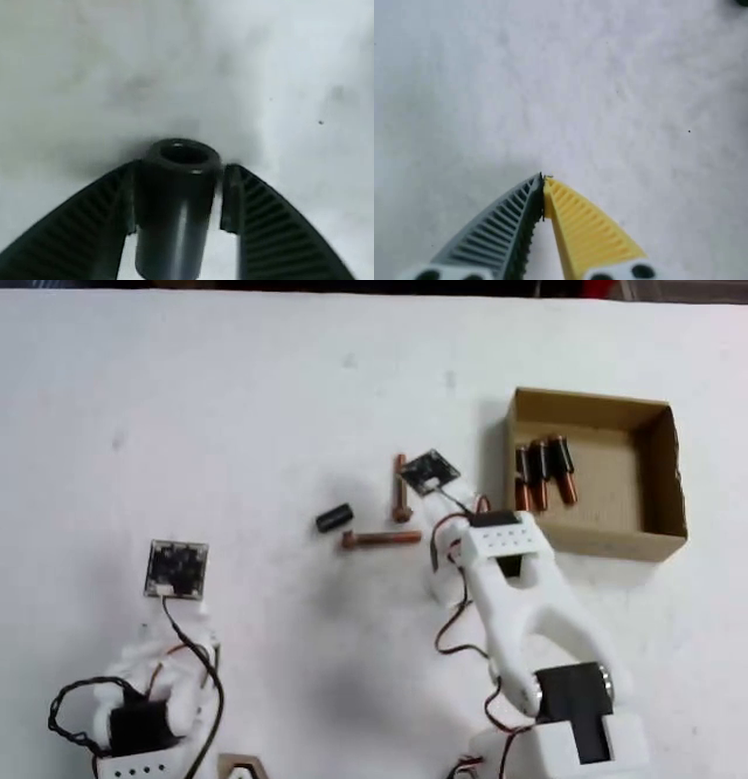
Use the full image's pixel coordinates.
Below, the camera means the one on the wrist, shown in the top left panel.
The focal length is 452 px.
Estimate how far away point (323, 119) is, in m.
0.130
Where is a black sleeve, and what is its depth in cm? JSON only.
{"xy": [173, 234], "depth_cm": 12.1}
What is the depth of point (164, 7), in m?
0.119
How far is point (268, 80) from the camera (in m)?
0.126
